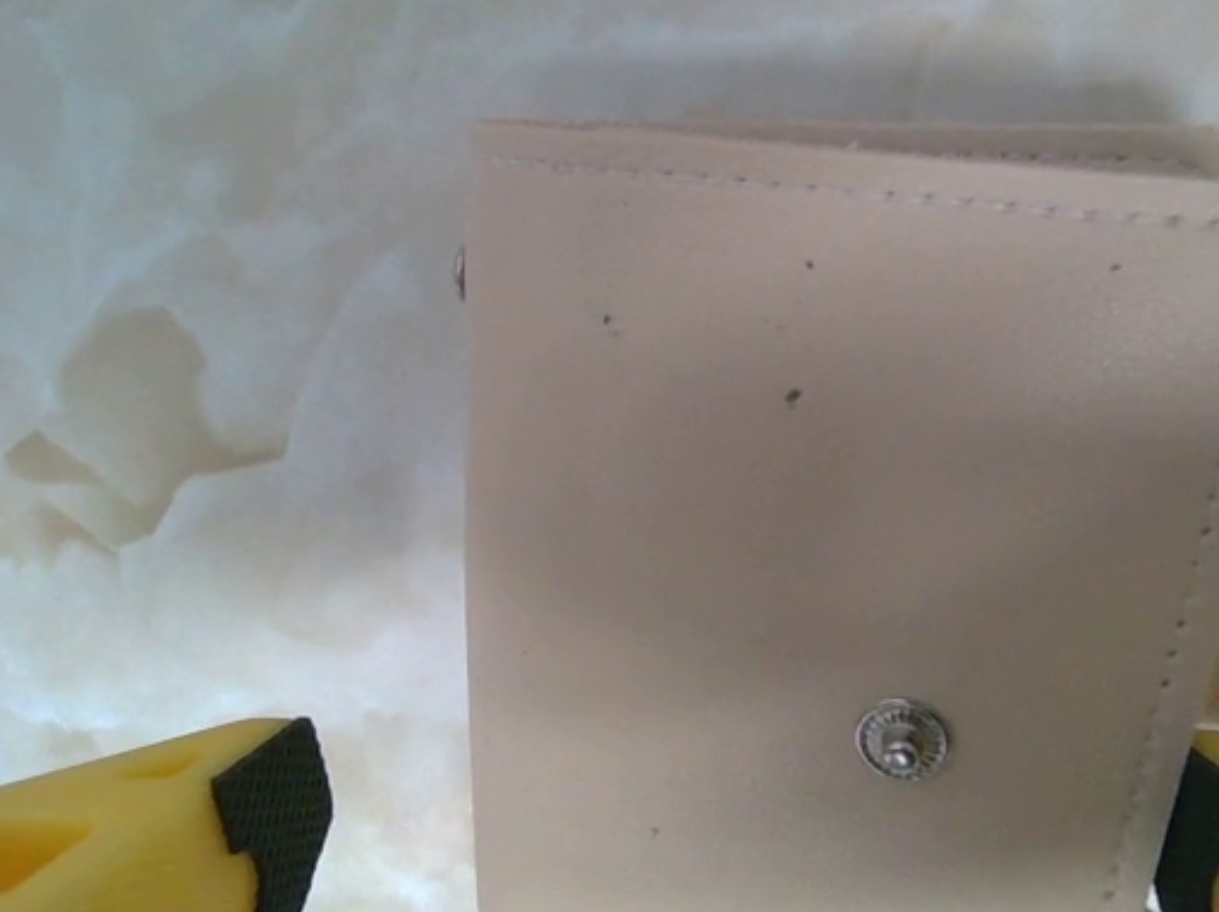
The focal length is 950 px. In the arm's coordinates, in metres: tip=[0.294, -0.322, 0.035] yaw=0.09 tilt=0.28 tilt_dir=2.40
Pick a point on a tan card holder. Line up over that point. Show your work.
Tan card holder: at (875, 427)
Where the gripper would land: (732, 773)
Offset right in the image ~ 0.012 m
Offset up in the image ~ 0.037 m
Image right, in the arm's axes = (cos(yaw), sin(yaw)) = (cos(0.09), sin(0.09)) = (0.996, 0.090)
Image up, in the arm's axes = (-sin(yaw), cos(yaw)) = (-0.090, 0.996)
Move = offset right * image right + offset up * image up = 0.012 * (0.996, 0.090) + 0.037 * (-0.090, 0.996) = (0.009, 0.038) m
New position = tip + move = (0.294, -0.322) + (0.009, 0.038) = (0.303, -0.284) m
Distance to move = sqrt(0.009**2 + 0.038**2) = 0.039 m
Lined up before the move (within 0.02 m)? 0.039 >= 0.02, so no
